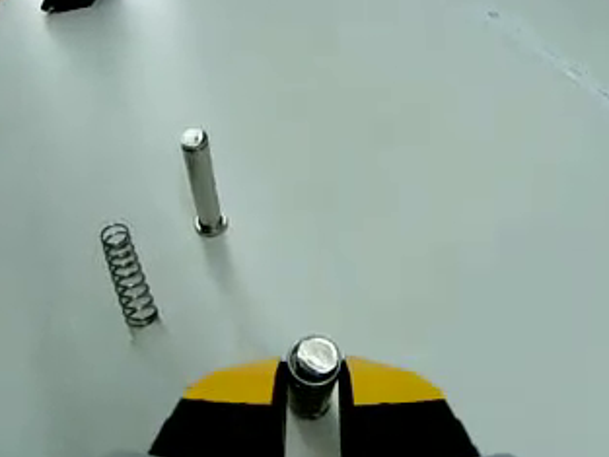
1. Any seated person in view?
No.
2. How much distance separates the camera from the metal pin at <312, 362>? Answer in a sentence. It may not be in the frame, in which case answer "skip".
Its depth is about 4.6 inches.
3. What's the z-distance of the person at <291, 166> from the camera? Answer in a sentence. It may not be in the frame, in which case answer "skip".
skip
